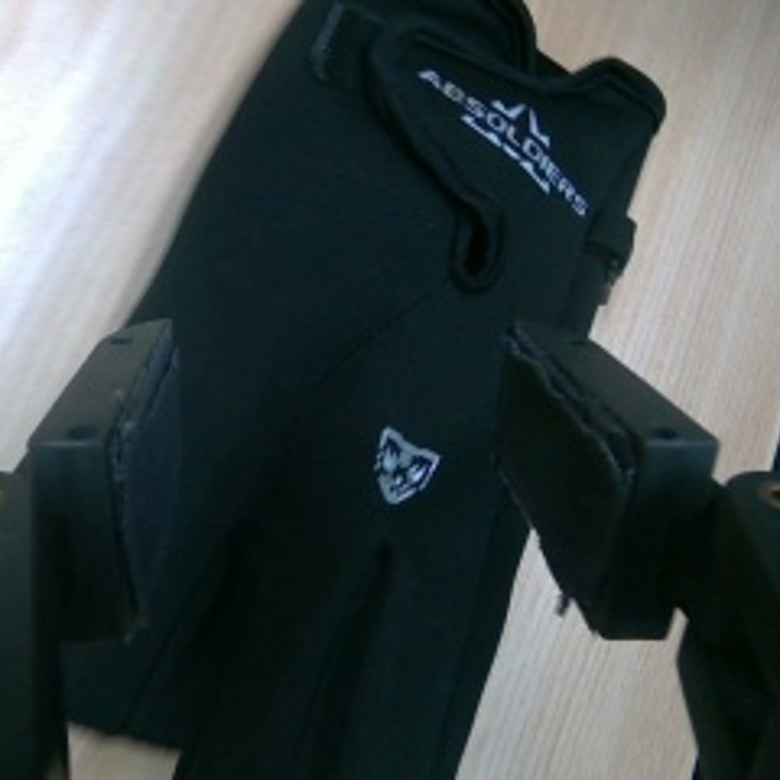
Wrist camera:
the small white emblem located at (x=407, y=463) width (real) (cm):
1.2
Euclidean distance the black pouch located at (x=407, y=219) to the small white emblem located at (x=407, y=463) (cm):
5.2
